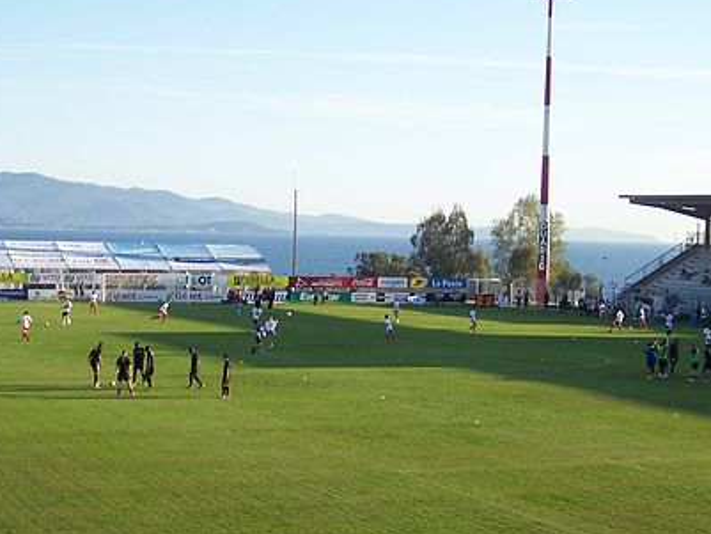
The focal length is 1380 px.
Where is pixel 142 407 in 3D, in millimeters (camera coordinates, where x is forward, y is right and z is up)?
(35201, -5475, -3606)

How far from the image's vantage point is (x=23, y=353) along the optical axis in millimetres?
48948

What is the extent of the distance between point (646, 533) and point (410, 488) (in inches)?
189

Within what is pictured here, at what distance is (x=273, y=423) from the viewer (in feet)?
108

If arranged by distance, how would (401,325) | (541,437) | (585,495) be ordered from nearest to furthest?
(585,495) → (541,437) → (401,325)

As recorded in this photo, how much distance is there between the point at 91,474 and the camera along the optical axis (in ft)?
83.8

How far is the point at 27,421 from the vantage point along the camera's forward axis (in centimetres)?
3202

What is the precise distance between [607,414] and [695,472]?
8.58m

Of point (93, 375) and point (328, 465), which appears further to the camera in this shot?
point (93, 375)

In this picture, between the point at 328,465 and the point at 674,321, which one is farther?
the point at 674,321

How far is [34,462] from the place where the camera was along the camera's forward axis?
26.6 m

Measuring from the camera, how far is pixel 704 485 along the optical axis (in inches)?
1044

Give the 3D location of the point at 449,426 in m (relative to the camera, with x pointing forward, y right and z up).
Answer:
(33.25, 2.25, -3.84)

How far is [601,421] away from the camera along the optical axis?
35060mm

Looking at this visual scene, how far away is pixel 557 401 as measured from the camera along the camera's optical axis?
127ft

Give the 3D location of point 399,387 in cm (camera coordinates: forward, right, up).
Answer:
(4125, 131, -360)

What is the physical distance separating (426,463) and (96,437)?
7.46 meters

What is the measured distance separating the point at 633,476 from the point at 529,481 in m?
2.39

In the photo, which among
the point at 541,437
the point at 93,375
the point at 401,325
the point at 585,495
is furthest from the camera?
the point at 401,325

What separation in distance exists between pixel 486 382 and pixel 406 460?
1538 cm

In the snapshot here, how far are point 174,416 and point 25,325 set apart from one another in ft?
73.0

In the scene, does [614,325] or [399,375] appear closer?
[399,375]

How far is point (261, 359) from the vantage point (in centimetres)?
4853
